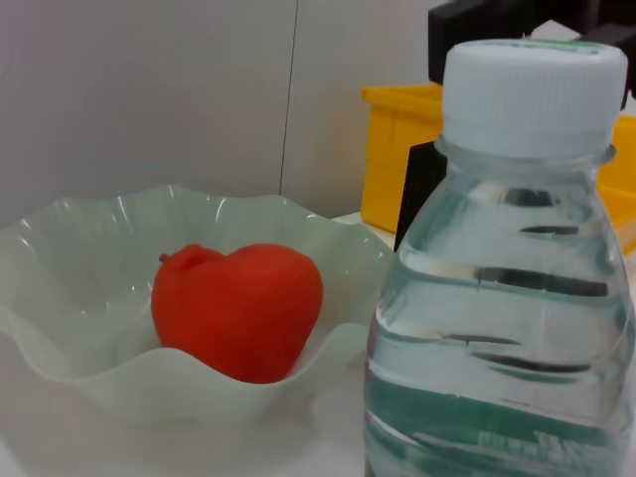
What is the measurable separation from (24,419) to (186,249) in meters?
0.11

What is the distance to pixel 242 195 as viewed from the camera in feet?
1.71

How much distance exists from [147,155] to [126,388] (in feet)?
0.83

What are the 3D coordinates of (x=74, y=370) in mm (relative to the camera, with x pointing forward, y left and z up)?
(294, 114, -62)

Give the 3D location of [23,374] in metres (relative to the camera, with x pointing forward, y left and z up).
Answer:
(0.295, 0.139, -0.064)

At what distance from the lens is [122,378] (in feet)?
0.71

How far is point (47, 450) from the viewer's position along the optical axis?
0.25 metres

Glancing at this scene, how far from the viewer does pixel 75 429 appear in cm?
26.3

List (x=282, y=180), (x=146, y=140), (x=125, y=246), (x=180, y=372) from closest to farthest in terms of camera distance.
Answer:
1. (x=180, y=372)
2. (x=125, y=246)
3. (x=146, y=140)
4. (x=282, y=180)

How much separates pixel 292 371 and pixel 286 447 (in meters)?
0.04

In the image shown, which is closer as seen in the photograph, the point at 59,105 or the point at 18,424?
the point at 18,424

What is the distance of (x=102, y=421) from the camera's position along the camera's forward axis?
10.58 inches

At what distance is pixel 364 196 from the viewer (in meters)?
0.54

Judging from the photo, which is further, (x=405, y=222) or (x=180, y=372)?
(x=405, y=222)

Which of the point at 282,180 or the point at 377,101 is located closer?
the point at 377,101

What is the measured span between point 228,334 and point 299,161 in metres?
0.32

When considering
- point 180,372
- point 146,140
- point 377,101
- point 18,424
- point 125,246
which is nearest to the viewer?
point 180,372

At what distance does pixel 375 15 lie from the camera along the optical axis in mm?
562

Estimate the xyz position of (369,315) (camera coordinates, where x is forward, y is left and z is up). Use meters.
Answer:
(0.310, -0.030, -0.038)

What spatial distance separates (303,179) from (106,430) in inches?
13.59

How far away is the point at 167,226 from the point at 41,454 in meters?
0.17

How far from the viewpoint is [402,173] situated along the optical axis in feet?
1.65

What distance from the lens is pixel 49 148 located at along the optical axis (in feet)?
1.28
